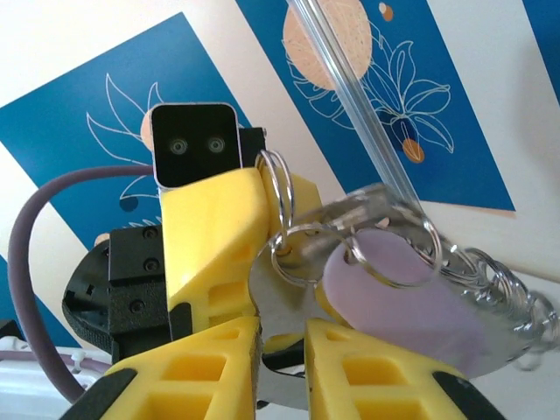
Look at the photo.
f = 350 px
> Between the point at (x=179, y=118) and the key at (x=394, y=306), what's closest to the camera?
The key at (x=394, y=306) is closest.
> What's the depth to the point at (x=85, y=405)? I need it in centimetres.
The depth is 5.4 centimetres.
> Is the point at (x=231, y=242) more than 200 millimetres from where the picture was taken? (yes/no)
No
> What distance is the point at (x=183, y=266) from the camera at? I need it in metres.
It's 0.085 metres away.
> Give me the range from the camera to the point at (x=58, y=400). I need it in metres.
The depth is 0.254 metres.
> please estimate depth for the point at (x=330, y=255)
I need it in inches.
Depth: 3.1 inches.
